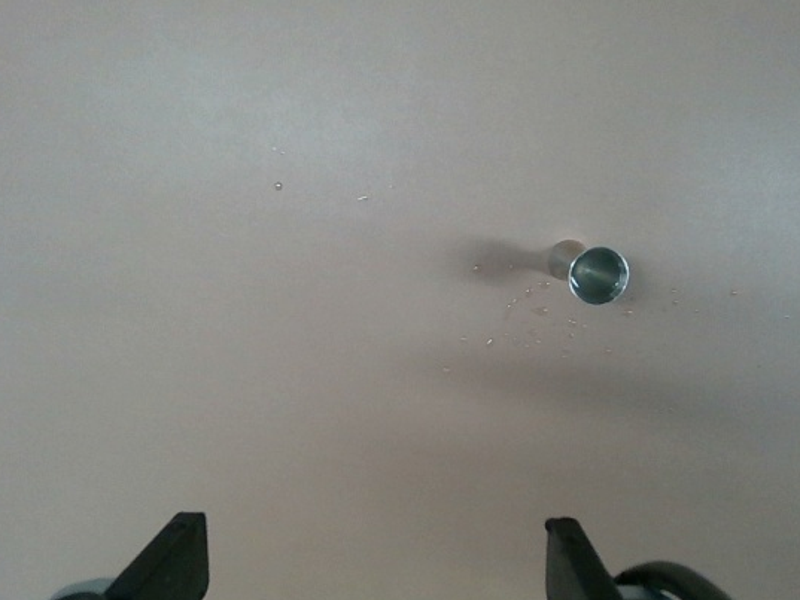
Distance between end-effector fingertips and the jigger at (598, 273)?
14.4in.
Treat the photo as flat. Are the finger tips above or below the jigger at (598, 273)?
Below.
